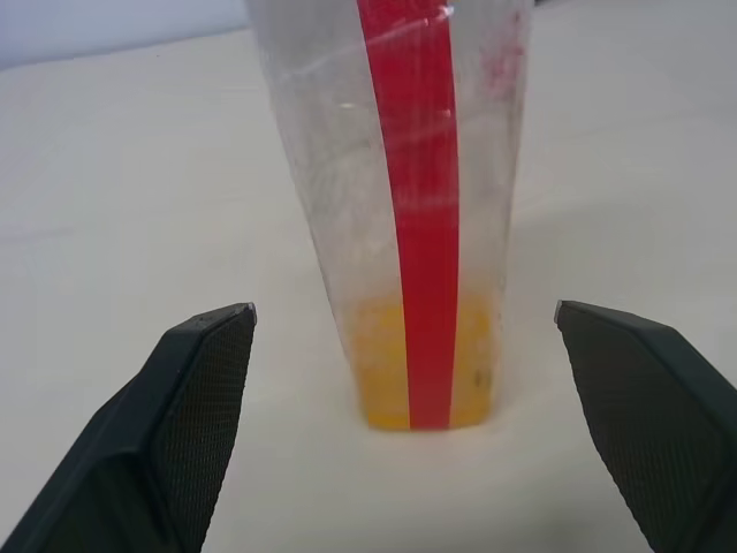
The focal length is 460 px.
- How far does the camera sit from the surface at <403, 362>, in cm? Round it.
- 13cm
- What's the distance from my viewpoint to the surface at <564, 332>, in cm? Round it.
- 10cm
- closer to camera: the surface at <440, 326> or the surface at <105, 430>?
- The surface at <105, 430>
